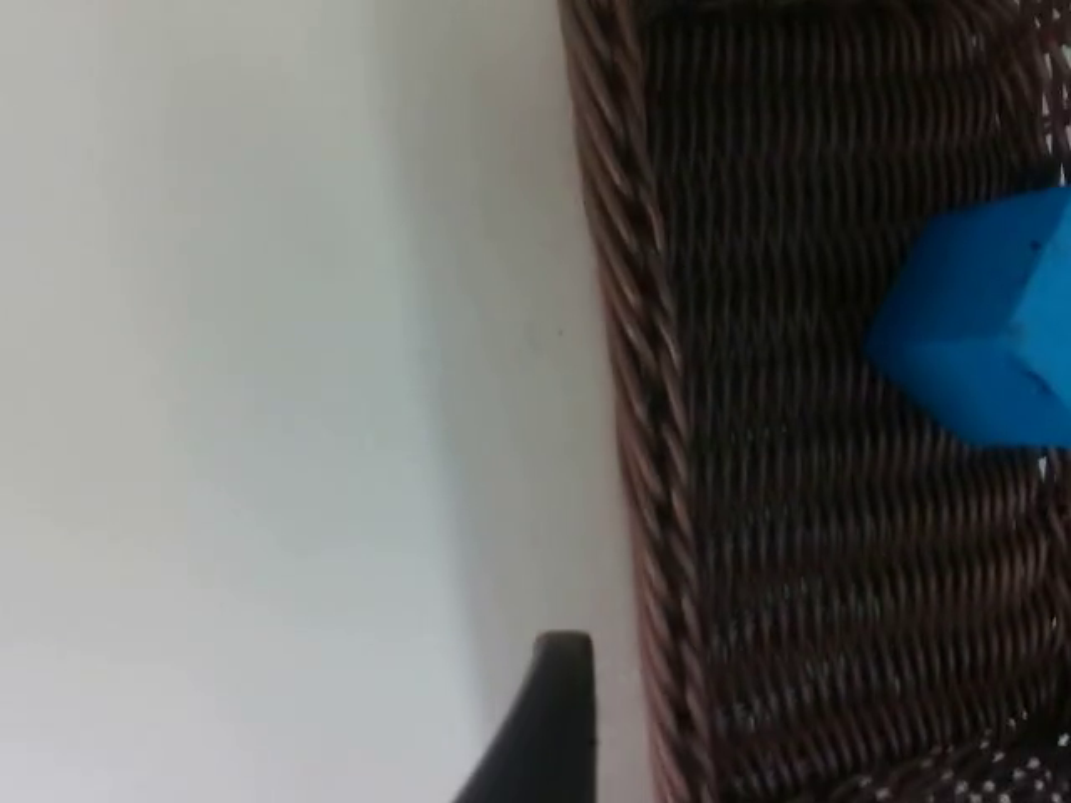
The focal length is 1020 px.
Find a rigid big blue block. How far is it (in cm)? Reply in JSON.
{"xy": [973, 327], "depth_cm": 25.9}
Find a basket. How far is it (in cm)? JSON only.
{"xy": [854, 576], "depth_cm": 30.5}
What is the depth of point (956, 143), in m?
0.314
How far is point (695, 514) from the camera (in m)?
0.288
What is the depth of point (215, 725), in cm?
26.1
